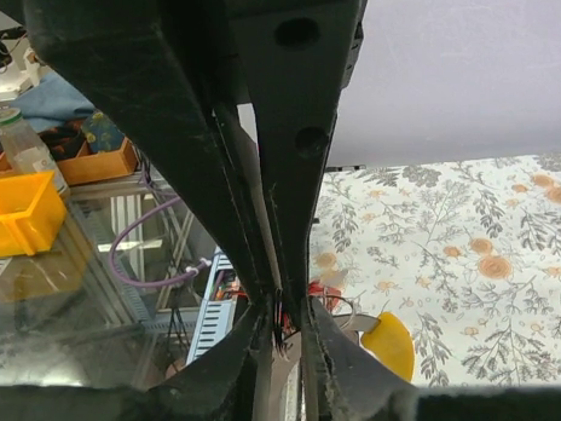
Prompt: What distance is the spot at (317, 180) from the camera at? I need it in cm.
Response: 11.7

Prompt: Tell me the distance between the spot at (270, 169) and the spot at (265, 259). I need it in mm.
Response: 33

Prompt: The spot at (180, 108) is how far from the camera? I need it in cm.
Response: 9.3

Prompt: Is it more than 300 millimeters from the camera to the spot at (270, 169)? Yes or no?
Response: No.

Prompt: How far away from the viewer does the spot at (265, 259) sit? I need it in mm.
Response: 136

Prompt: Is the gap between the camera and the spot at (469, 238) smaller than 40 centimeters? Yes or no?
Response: No.

